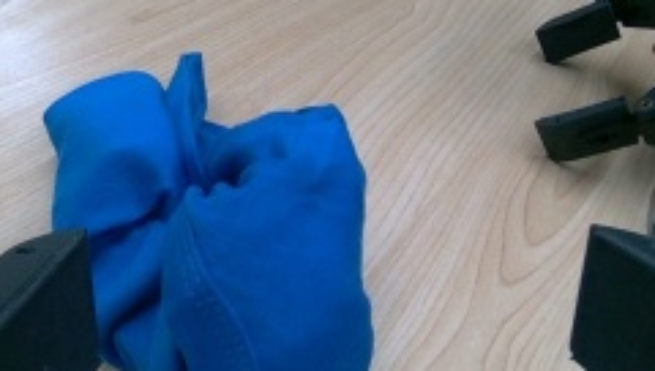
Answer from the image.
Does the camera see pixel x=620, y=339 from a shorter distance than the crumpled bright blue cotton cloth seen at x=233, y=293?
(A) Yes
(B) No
(A) Yes
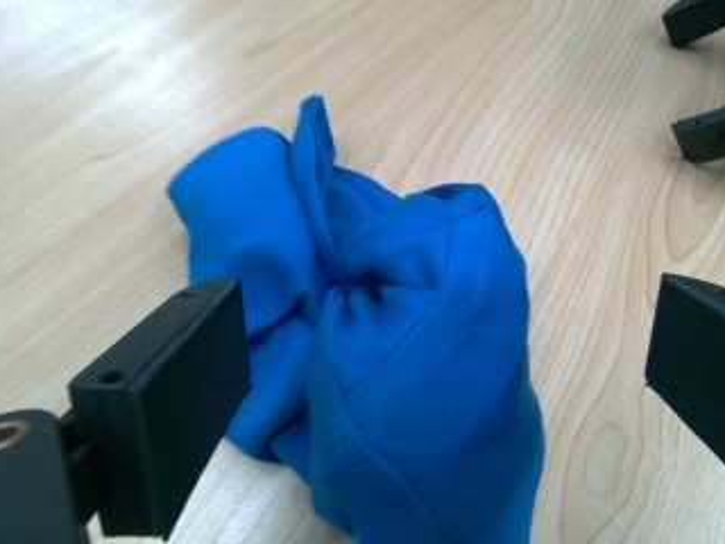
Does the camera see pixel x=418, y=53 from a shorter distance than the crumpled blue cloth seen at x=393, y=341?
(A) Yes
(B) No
(B) No
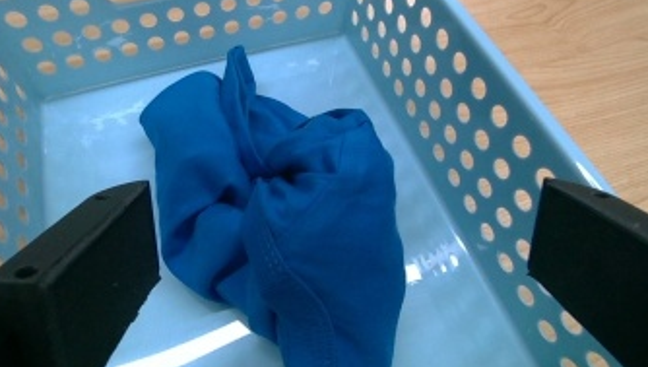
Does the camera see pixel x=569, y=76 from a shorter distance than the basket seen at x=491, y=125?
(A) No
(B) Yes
(A) No
